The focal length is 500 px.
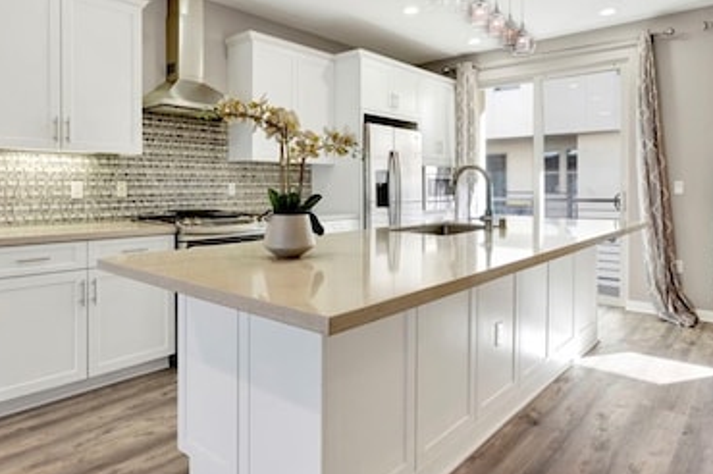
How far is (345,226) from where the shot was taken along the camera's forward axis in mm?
4496

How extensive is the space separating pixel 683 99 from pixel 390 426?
4.20 m

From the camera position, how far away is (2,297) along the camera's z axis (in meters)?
2.43

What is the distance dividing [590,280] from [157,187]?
320cm

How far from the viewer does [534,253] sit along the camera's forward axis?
5.67ft

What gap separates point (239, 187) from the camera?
4236 mm

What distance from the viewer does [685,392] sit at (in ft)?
9.42

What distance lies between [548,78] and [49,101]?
449 cm

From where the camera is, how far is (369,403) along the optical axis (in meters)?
1.60

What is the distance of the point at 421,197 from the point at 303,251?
3.58 metres

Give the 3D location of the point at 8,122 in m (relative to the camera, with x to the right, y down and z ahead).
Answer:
(-1.91, -0.64, 2.64)

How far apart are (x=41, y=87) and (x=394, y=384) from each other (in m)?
2.57

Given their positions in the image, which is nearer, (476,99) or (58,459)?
(58,459)

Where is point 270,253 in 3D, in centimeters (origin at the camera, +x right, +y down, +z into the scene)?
(-30, 5, 177)

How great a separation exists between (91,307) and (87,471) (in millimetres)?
951

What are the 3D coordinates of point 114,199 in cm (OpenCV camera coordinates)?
(-167, -27, 339)

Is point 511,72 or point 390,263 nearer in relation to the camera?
point 390,263

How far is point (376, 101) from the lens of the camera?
458 centimetres

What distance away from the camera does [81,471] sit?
2.07 meters

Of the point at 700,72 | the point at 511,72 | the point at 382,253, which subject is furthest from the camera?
the point at 511,72

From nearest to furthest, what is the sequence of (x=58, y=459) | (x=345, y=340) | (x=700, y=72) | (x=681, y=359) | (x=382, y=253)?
(x=345, y=340), (x=382, y=253), (x=58, y=459), (x=681, y=359), (x=700, y=72)

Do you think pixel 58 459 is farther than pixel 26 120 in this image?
No

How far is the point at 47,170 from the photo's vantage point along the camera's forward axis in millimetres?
3062
